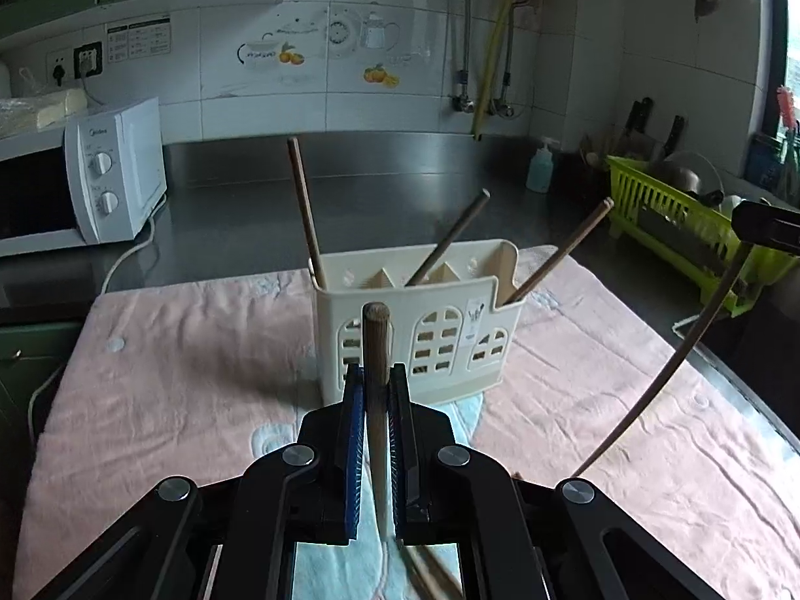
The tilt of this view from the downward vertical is 58°.
